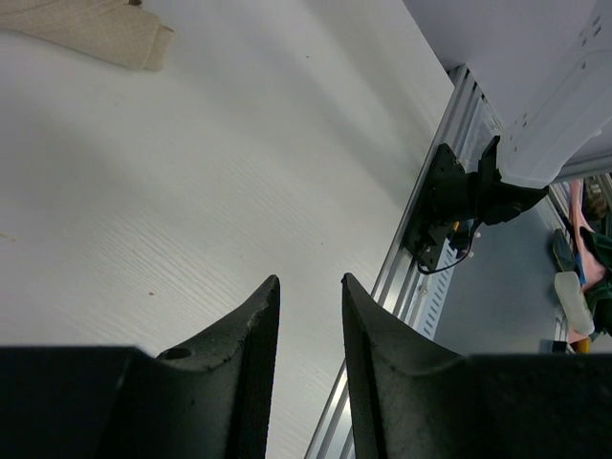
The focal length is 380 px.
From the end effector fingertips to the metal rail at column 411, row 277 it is 372 mm.
